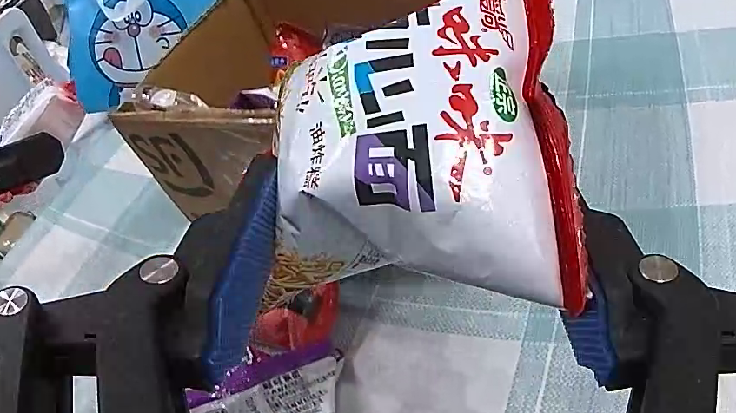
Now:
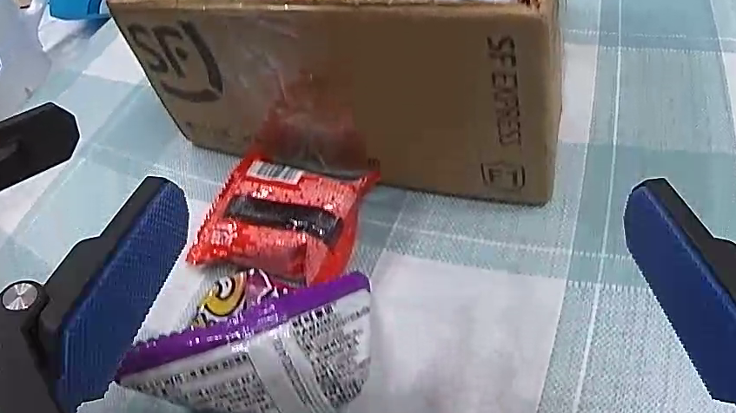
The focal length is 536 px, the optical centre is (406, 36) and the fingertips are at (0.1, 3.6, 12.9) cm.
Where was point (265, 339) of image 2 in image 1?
[239, 397]
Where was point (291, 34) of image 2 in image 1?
[259, 143]
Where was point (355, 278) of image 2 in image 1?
[322, 347]
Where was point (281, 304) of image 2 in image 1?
[254, 369]
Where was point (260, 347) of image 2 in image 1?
[235, 404]
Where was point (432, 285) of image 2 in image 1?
[400, 348]
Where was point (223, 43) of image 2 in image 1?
[207, 150]
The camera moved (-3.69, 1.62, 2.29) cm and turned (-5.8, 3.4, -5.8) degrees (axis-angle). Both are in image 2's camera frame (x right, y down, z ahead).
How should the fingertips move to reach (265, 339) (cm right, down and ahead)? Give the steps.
In image 1: (239, 397)
Lens distortion: too large to triangulate
Estimated depth ~ 12.7 cm
Right of the camera ~ -3.9 cm
Down from the camera ~ 8.4 cm
Offset = (right, down, depth) - fingertips = (-3.9, 8.4, 12.7) - (0.1, 3.6, 12.9) = (-4.0, 4.8, -0.2) cm
Would the fingertips close on that exact spot? no
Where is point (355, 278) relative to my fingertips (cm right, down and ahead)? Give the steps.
In image 1: (322, 347)
Lens distortion: too large to triangulate
Estimated depth ~ 15.7 cm
Right of the camera ~ -1.6 cm
Down from the camera ~ 7.7 cm
Offset = (right, down, depth) - fingertips = (-1.6, 7.7, 15.7) - (0.1, 3.6, 12.9) = (-1.7, 4.1, 2.8) cm
Would the fingertips close on that exact spot? no
